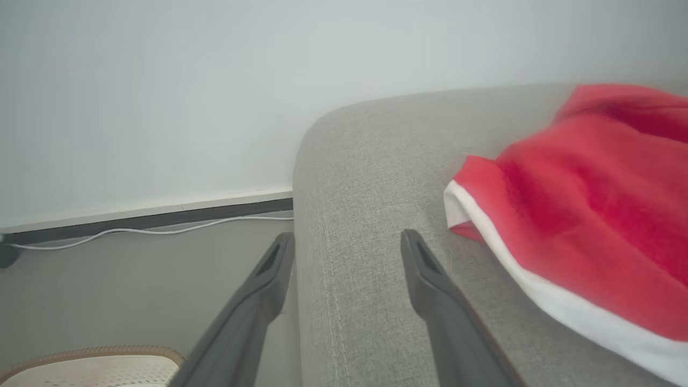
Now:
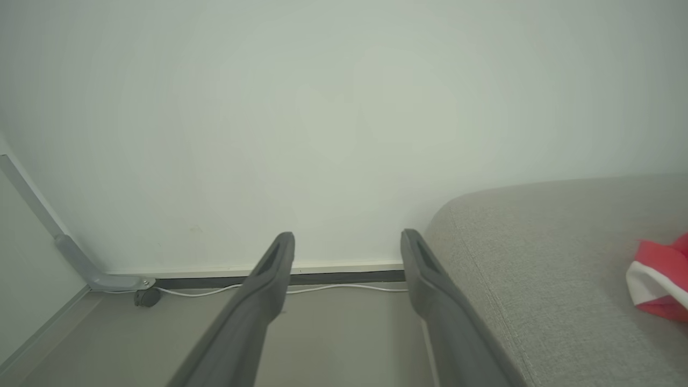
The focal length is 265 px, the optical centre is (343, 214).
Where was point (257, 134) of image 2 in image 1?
[62, 31]
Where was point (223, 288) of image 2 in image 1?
[94, 235]
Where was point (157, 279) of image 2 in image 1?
[6, 235]
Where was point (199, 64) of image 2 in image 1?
out of view
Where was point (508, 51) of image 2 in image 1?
out of view
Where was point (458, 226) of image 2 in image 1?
[316, 147]
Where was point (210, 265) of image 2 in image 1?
[67, 212]
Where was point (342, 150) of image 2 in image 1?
[191, 53]
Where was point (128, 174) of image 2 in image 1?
out of view
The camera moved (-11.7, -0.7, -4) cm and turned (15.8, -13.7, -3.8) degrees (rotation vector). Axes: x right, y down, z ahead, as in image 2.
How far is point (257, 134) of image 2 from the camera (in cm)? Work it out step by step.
Match in image 1: (62, 31)
Lens distortion: too large to triangulate
Depth by eye ≈ 55.2 cm
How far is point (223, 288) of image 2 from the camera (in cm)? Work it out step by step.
Match in image 1: (94, 235)
Lens distortion: too large to triangulate
Depth by eye ≈ 80.2 cm
